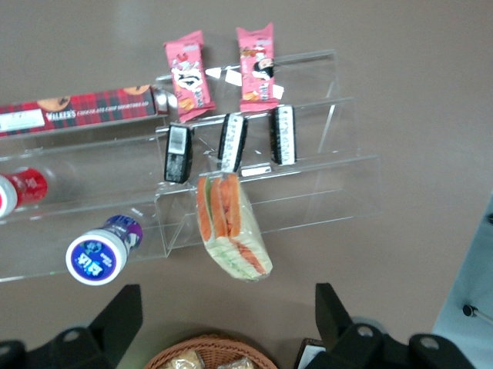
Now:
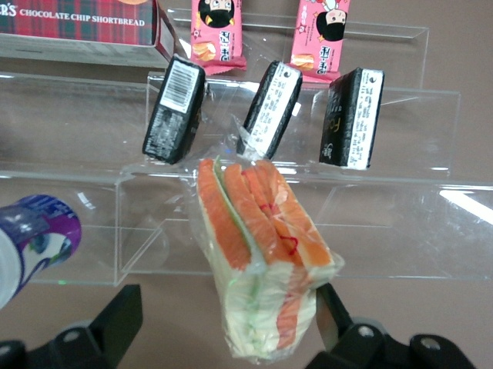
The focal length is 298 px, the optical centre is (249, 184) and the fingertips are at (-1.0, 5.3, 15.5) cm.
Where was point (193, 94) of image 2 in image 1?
[186, 143]
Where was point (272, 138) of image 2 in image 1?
[235, 157]
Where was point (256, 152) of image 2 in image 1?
[228, 167]
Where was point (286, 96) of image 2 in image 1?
[238, 132]
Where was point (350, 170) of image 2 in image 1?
[284, 166]
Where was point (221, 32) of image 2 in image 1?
[194, 90]
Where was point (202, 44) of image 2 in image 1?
[184, 100]
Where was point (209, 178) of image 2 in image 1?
[201, 192]
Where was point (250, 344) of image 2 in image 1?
[237, 271]
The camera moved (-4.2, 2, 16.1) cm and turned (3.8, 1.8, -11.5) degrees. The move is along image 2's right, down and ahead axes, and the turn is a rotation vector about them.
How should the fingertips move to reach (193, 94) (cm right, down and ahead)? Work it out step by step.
Same point in image 1: (186, 143)
Lens distortion: small
Corrected for the turn = (186, 143) rotated by (-3.8, -1.8, 11.5) degrees = (184, 150)
Parallax in y = 150 - 94 = 56 px
Pixels from centre = 150 - 184 = -34 px
Depth = (focal length · move down - pixels from centre · move ahead) / parallax = (298 · 2 - (-34) · 16.1) / 56 = (596 - (-547.4)) / 56 = 1143.4 / 56 = 20.4 cm
Right of the camera = (x - centre x) · depth / focal length = (193 - 249) · 20.4 / 298 = -3.8 cm
Down from the camera = (y - centre y) · depth / focal length = (94 - 184) · 20.4 / 298 = -6.2 cm
Offset = (right, down, depth) - fingertips = (-3.8, -6.2, 20.4) - (-1.0, 5.3, 15.5) = (-2.8, -11.5, 4.9) cm
Between the fingers? no
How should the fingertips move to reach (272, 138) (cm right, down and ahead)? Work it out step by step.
Same point in image 1: (235, 157)
Lens distortion: small
Corrected for the turn = (235, 157) rotated by (-3.8, -1.8, 11.5) degrees = (229, 174)
Parallax in x = 229 - 272 = -43 px
Pixels from centre = 229 - 249 = -20 px
Depth = (focal length · move right - pixels from centre · move ahead) / parallax = (298 · (-4.2) - (-20) · 16.1) / (-43) = (-1251.6 - (-322)) / (-43) = -929.6 / (-43) = 21.6 cm
Right of the camera = (x - centre x) · depth / focal length = (272 - 249) · 21.6 / 298 = 1.7 cm
Down from the camera = (y - centre y) · depth / focal length = (138 - 184) · 21.6 / 298 = -3.3 cm
Offset = (right, down, depth) - fingertips = (1.7, -3.3, 21.6) - (-1.0, 5.3, 15.5) = (2.7, -8.6, 6.1) cm
Between the fingers? no
